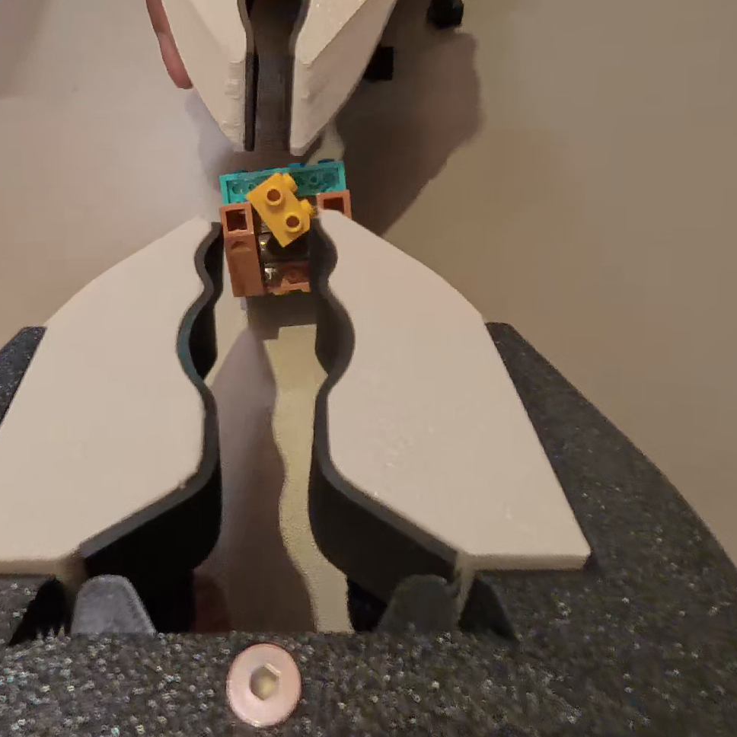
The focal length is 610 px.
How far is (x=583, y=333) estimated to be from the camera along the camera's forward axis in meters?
0.178

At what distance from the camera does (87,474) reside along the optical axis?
2.77 inches

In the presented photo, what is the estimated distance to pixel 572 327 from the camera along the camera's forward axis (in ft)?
0.587

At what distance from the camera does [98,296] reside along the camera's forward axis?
94 millimetres

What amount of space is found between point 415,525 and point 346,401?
0.062 feet

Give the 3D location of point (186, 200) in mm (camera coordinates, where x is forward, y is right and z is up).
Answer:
(187, -60, 55)

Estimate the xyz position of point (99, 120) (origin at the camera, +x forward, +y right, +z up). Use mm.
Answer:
(197, -96, 89)

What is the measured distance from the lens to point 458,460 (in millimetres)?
79

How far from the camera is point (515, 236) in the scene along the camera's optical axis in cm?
18.7

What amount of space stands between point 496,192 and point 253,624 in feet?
0.452

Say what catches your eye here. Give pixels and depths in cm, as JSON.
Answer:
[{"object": "grey table", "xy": [646, 248], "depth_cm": 18.8}, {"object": "yellow two-stud brick", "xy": [279, 205], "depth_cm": 14.3}]

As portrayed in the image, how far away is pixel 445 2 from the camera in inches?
8.19

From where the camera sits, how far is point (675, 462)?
0.168 metres
